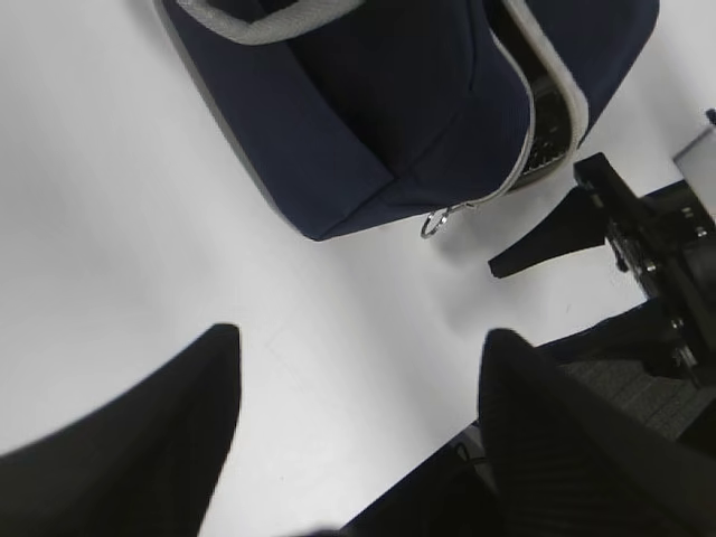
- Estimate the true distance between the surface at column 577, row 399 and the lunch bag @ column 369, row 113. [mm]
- About 176 mm, straight-line.
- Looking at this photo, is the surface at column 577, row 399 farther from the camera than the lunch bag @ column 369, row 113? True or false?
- false
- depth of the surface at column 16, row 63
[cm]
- Its depth is about 31.1 cm.
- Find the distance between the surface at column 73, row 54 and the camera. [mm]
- 320 mm, roughly.
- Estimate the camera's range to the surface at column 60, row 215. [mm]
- Looks like 307 mm.
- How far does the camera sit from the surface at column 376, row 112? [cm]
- Estimated at 23.7 cm.
